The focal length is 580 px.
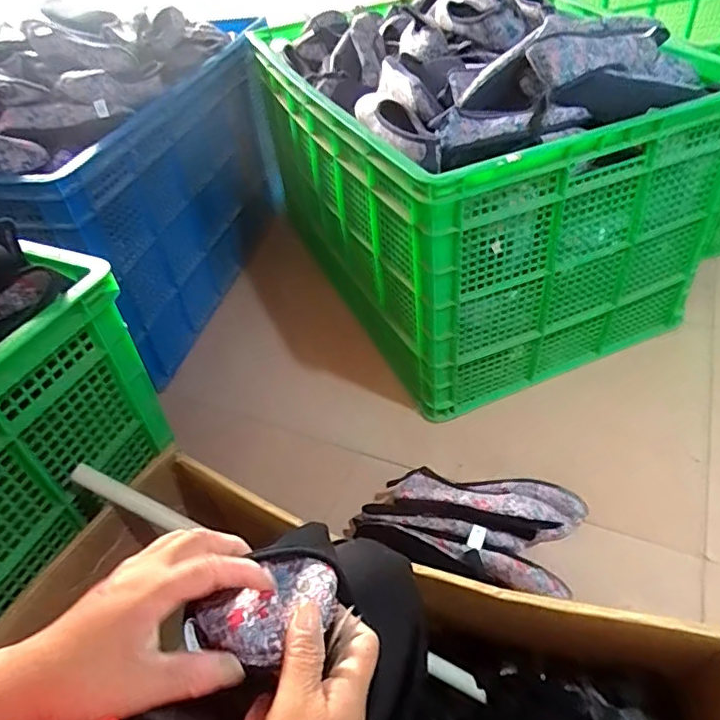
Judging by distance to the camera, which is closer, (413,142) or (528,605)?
(528,605)

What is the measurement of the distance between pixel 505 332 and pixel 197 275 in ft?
2.535

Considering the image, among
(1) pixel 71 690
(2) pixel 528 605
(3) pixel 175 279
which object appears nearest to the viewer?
(1) pixel 71 690

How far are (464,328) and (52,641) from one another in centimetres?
82.7

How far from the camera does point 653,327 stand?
1.239 m

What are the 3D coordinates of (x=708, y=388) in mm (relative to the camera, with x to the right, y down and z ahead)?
(691, 56, 1143)

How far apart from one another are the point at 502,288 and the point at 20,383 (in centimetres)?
73.8

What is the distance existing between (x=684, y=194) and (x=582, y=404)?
42.4cm

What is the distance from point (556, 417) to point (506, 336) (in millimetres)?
196

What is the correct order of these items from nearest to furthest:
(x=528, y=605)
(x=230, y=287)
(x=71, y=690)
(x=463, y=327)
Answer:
(x=71, y=690), (x=528, y=605), (x=463, y=327), (x=230, y=287)

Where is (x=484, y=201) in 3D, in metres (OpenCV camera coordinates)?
(0.187, -0.239, 0.865)

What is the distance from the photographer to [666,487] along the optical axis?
1.013m

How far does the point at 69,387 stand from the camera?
0.715 metres

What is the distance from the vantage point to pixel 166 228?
1256 millimetres

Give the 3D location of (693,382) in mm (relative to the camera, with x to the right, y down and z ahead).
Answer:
(667, 45, 1153)

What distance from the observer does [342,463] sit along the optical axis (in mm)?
1122

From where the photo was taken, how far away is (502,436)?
111.6cm

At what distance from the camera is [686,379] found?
116.1 cm

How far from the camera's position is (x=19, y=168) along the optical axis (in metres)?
0.990

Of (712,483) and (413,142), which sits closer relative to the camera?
(413,142)

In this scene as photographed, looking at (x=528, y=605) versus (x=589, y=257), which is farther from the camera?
(x=589, y=257)

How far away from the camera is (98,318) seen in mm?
716

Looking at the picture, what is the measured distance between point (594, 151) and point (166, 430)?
0.796 metres
